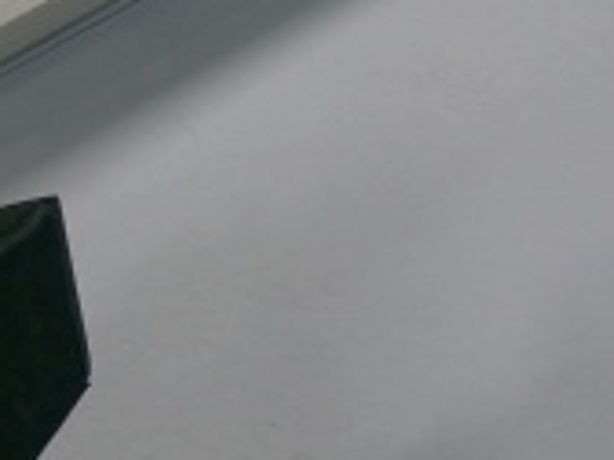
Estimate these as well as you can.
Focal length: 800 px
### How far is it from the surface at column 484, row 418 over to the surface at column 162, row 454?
2.6 inches

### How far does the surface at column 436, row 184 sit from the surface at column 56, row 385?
4.9 inches

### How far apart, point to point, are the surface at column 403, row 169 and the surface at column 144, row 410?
3.3 inches

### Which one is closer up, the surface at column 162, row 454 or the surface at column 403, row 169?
the surface at column 162, row 454

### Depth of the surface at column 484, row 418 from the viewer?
6.2 inches

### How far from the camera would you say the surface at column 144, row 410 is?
6.6 inches

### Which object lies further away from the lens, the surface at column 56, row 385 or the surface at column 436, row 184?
the surface at column 436, row 184

